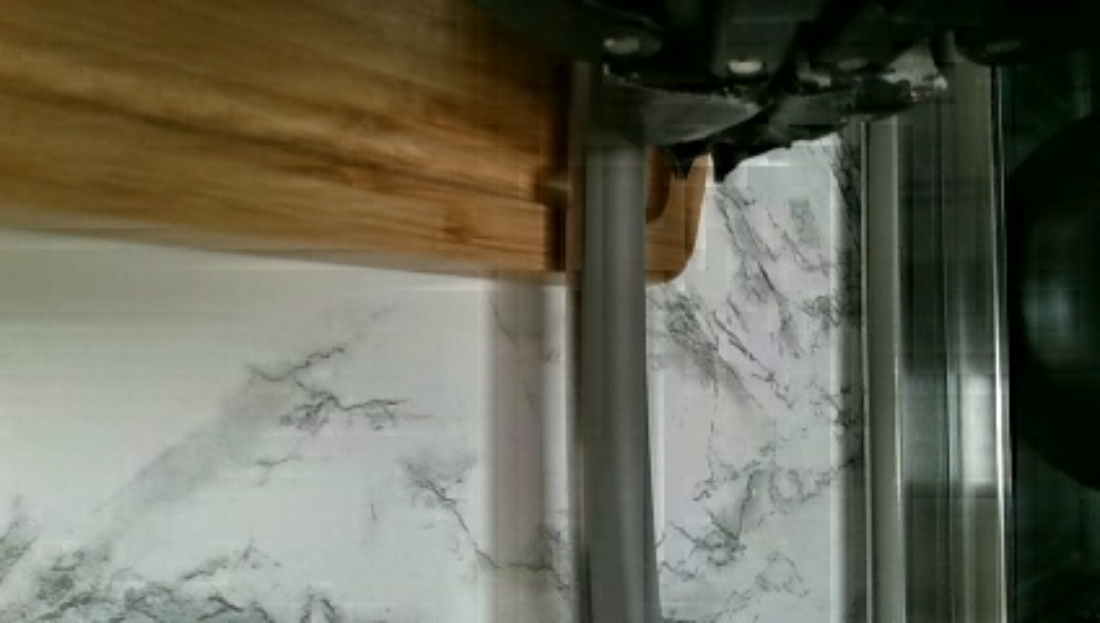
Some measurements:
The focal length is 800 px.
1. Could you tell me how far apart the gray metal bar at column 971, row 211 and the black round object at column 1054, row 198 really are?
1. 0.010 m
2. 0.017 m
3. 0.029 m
3.
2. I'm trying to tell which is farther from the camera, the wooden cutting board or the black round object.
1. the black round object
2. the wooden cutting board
1.
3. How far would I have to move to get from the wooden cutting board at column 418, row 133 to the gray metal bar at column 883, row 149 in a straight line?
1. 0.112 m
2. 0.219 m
2.
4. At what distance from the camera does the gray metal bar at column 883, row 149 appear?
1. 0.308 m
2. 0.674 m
1.
